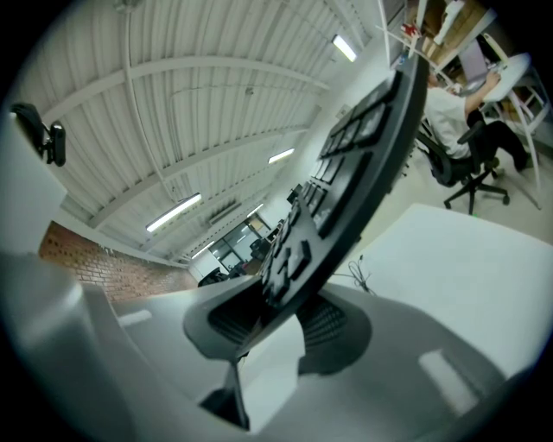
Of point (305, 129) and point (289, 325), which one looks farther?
point (305, 129)

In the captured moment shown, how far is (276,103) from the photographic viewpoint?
2199 mm

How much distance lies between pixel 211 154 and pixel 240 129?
0.790 meters

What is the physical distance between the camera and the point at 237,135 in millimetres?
2288

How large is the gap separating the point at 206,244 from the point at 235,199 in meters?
2.144

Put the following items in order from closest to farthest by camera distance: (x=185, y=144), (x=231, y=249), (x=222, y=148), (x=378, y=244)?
(x=378, y=244) < (x=185, y=144) < (x=222, y=148) < (x=231, y=249)

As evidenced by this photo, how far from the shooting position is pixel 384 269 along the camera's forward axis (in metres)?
0.285

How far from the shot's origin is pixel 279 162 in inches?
192.45

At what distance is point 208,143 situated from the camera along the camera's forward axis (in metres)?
1.945

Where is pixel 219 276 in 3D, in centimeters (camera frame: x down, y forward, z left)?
(45.7, 89.8, 45.2)

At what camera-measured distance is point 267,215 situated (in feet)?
18.663

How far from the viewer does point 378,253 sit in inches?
13.63

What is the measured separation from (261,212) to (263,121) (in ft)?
12.446

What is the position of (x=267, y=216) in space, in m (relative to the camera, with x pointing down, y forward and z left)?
(-0.034, 5.684, 0.508)

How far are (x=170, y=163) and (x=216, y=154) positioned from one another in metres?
0.785

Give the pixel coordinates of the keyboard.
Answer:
(346, 172)

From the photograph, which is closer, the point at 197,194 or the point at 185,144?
the point at 185,144

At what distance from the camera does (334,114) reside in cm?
294.9
